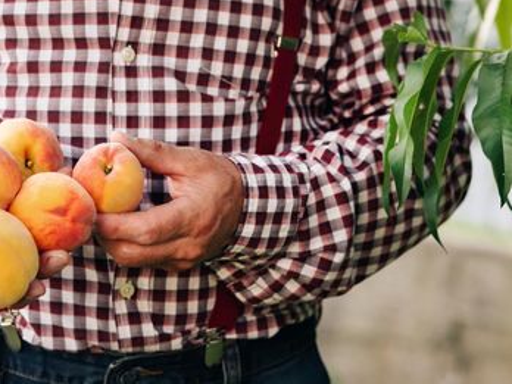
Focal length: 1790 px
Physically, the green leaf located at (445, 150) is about 0.15 metres in length.
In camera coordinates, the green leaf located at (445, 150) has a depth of 1.48 metres.
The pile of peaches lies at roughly 1.42 metres from the camera.
